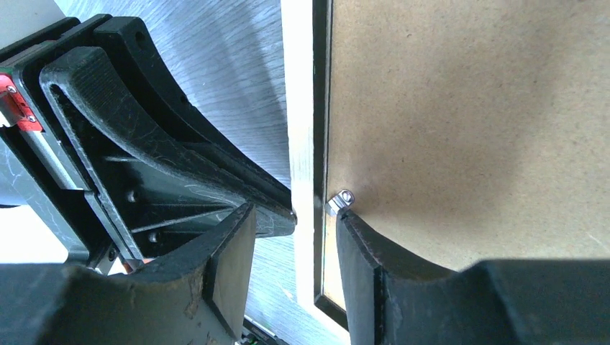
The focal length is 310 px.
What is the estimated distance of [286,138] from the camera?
175 millimetres

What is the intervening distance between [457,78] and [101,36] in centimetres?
12.9

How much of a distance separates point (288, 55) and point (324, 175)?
2.22 inches

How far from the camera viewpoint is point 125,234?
0.464ft

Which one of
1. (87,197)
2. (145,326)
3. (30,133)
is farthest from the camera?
(87,197)

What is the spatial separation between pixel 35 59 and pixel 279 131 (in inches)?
4.24

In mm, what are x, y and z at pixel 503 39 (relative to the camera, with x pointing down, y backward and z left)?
(-35, -79, -52)

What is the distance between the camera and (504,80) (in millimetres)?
83

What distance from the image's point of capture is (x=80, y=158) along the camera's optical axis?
114 millimetres

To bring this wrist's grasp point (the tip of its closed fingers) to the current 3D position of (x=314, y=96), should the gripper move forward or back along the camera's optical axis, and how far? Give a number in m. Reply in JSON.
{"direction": "back", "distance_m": 0.028}

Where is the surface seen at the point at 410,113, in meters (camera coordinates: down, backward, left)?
(-0.021, -0.105, -0.037)

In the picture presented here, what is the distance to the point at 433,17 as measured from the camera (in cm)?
8.7

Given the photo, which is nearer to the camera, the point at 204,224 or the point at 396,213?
the point at 396,213

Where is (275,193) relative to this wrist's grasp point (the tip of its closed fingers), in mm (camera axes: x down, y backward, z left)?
(-9, -17, 11)

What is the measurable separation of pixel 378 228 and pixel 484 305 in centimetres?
10.7

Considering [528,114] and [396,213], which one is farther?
[396,213]

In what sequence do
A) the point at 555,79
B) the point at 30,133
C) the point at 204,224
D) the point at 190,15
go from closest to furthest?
the point at 555,79 < the point at 30,133 < the point at 204,224 < the point at 190,15

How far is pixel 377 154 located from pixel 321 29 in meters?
0.051

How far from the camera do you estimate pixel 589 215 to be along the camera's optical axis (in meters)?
0.084

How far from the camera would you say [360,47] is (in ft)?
0.349

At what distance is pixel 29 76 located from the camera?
0.093 m

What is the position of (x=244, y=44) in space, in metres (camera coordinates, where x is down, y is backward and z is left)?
(-0.069, -0.161, 0.030)

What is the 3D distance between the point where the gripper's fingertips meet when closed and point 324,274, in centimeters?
6.7

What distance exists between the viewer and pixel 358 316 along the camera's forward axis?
0.298ft

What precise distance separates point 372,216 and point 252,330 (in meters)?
0.335

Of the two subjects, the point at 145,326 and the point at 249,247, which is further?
the point at 249,247

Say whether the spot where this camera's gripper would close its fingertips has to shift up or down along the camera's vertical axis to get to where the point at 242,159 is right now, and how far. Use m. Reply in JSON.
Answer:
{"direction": "up", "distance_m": 0.027}
